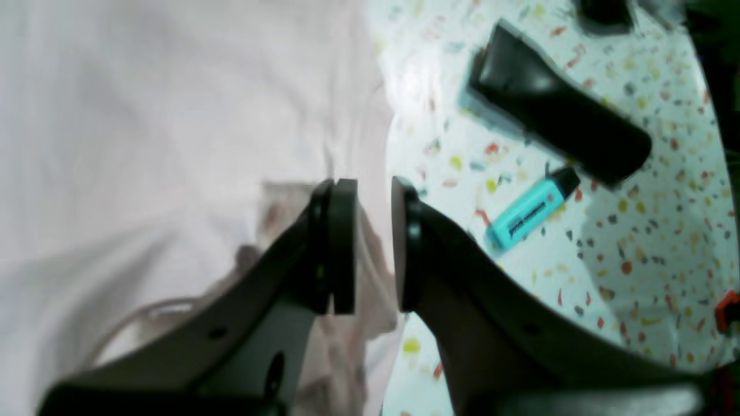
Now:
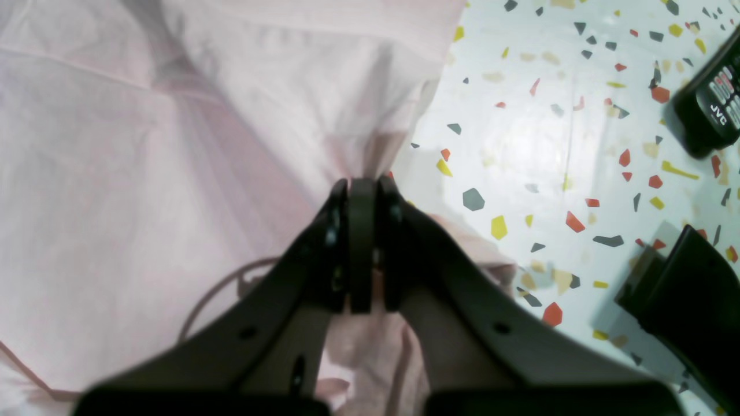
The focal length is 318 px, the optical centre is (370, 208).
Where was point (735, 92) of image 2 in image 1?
out of view
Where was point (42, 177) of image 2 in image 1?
out of view
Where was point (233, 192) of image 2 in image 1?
[135, 40]
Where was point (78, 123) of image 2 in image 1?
out of view
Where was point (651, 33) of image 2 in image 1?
out of view
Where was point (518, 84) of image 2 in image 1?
out of view
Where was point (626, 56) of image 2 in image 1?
out of view
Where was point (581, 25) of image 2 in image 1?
out of view
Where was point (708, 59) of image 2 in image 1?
out of view
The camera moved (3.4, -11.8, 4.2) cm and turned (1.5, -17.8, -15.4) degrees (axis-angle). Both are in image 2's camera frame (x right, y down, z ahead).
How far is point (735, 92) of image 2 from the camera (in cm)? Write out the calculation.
Same point in image 1: out of view, so can't triangulate
Estimated depth ~ 19.5 cm
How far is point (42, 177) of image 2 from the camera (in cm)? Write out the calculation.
Same point in image 1: out of view, so can't triangulate
Estimated depth ~ 18.2 cm
